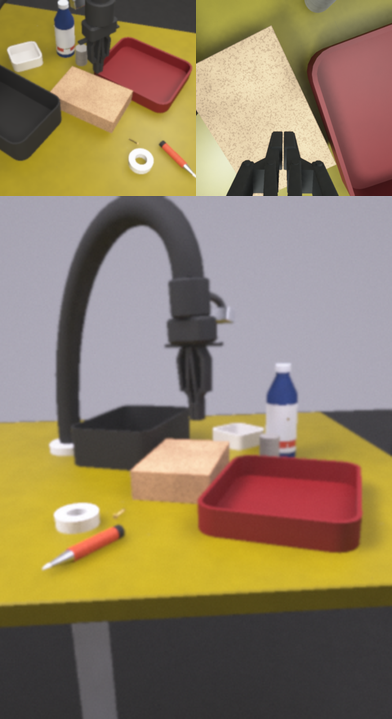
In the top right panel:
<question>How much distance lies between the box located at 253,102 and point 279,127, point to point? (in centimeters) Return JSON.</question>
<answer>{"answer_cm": 4.6}</answer>
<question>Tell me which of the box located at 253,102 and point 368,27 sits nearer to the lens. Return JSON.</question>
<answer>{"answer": "box located at 253,102"}</answer>
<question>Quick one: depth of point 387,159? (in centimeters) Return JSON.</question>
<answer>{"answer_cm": 31.3}</answer>
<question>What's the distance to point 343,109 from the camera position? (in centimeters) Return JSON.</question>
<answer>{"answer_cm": 28.6}</answer>
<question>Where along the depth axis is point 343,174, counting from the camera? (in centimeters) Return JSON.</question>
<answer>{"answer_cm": 27.2}</answer>
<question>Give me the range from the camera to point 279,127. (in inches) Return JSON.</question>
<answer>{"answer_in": 9.2}</answer>
